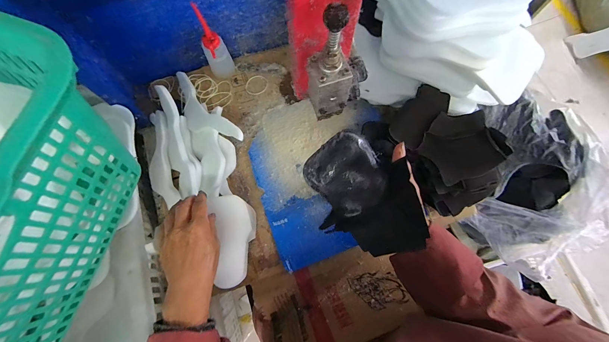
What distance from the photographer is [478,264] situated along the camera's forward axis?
0.36 m

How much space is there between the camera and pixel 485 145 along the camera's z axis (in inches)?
17.66

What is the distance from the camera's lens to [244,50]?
613 millimetres

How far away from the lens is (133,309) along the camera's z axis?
395 millimetres

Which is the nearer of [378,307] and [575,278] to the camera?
[378,307]

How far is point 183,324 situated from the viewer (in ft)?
1.04

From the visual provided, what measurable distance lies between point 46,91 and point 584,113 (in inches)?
74.93

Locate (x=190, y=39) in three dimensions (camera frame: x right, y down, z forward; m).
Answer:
(-0.235, -0.271, 0.544)

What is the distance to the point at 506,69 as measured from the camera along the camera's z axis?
452 millimetres

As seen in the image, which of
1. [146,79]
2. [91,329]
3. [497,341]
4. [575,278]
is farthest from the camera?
[575,278]

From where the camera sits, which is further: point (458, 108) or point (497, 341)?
point (458, 108)

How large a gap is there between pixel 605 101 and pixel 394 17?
1535mm

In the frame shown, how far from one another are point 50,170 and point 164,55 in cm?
42.2

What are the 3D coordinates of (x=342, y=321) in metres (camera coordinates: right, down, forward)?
(0.068, 0.272, 0.477)

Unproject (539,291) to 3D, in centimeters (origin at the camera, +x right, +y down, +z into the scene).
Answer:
(87.9, 45.0, 98.9)

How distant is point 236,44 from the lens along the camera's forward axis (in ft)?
1.96

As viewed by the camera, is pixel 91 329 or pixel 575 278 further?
pixel 575 278

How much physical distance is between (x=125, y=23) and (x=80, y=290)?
1.447 ft

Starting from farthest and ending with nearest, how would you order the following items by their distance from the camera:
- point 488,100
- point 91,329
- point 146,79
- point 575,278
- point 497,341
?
point 575,278, point 146,79, point 488,100, point 91,329, point 497,341

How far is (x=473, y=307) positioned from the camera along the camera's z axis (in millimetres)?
335

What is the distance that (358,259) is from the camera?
0.51 meters

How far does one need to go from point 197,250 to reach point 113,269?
24.1 cm

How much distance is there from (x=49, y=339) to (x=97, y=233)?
12.5cm
